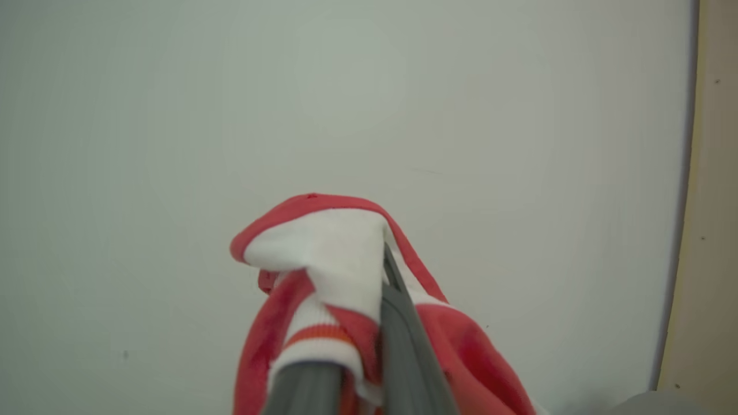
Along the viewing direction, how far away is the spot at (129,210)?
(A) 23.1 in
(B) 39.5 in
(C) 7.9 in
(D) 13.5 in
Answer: D
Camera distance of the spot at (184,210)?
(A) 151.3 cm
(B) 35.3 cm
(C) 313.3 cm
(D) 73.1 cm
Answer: B
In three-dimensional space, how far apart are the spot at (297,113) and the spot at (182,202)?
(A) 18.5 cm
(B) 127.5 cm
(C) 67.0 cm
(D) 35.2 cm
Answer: A
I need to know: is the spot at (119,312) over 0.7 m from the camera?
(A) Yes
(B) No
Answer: B
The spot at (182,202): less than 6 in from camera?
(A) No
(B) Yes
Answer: A
